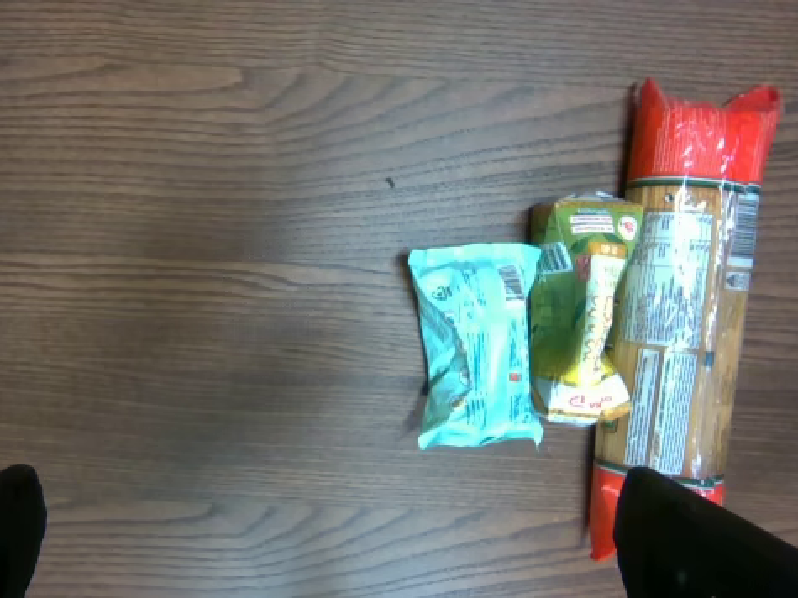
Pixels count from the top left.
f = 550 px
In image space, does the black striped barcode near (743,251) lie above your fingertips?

yes

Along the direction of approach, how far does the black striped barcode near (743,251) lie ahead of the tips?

23.8 centimeters

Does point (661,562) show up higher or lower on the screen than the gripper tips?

lower

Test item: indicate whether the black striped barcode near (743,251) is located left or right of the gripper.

right

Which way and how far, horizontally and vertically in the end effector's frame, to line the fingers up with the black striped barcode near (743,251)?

25.5 centimeters to the right; 4.3 centimeters down

